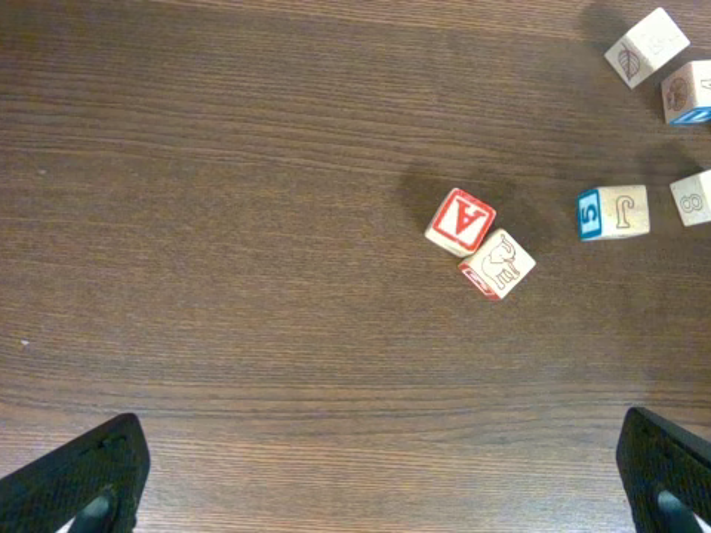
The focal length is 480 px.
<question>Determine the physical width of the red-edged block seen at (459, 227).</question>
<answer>32 mm.</answer>
